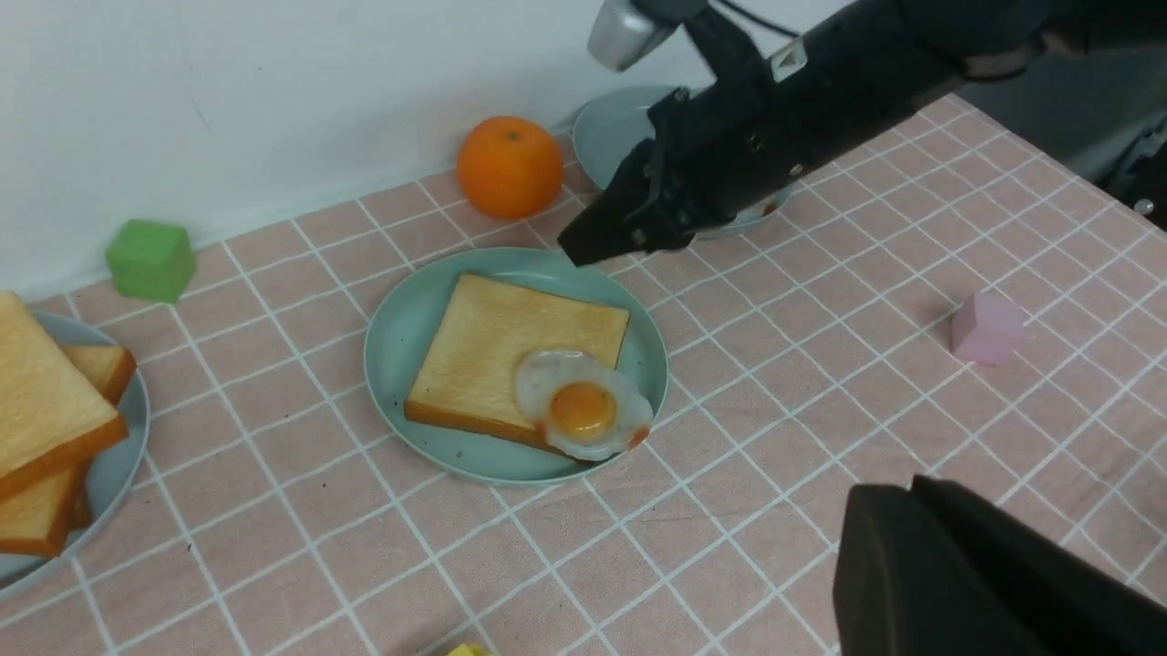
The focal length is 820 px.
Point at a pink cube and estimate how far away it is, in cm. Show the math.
Pixel: (990, 317)
Endpoints: (979, 363), (996, 295)
Size in the image = sqrt((996 - 979)**2 + (363 - 295)**2) = 70 px
Real size ~ 5.3 cm
Depth = focal length * real size / size in the image = 820 * 5.3 / 70 = 62.1 cm
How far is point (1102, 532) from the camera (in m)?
0.527
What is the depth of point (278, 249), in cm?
58.6
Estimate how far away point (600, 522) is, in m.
0.475
